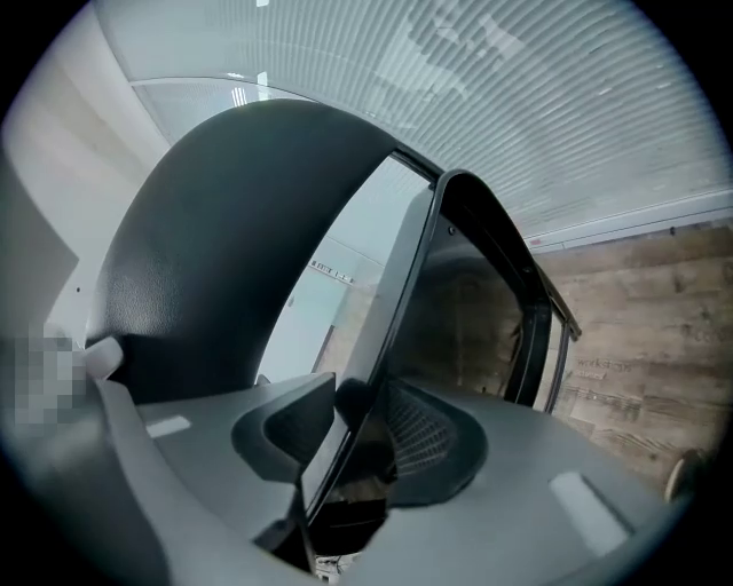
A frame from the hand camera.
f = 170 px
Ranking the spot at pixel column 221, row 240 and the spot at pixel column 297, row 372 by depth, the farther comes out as the spot at pixel column 297, row 372.
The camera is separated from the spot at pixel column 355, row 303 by 317 cm.
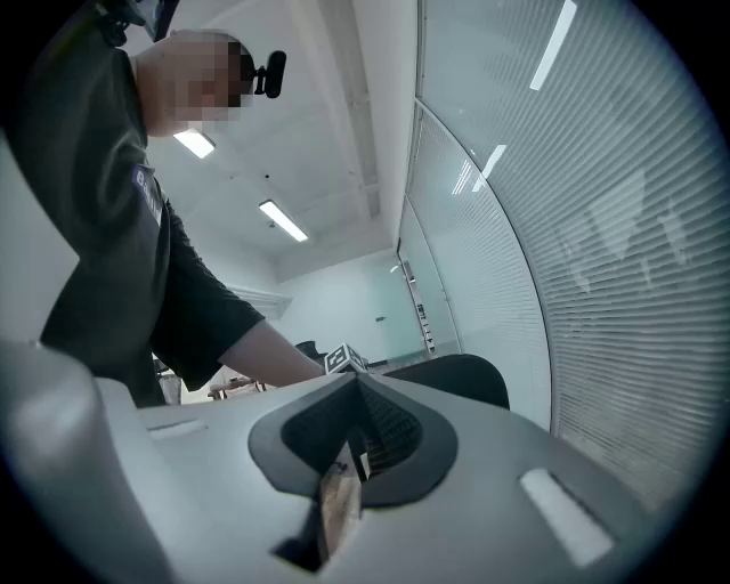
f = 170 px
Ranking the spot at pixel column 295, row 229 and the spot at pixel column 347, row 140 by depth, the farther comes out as the spot at pixel column 295, row 229.
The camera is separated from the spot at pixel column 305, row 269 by 430 cm.
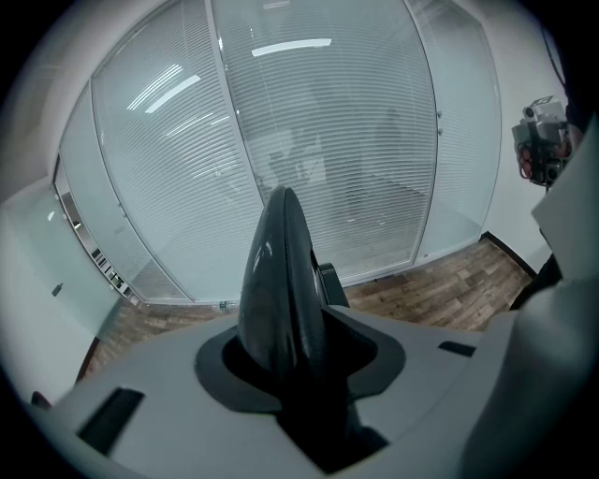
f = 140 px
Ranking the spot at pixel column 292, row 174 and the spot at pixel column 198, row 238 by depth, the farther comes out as the spot at pixel column 198, row 238.
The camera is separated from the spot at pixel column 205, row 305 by 122 cm.
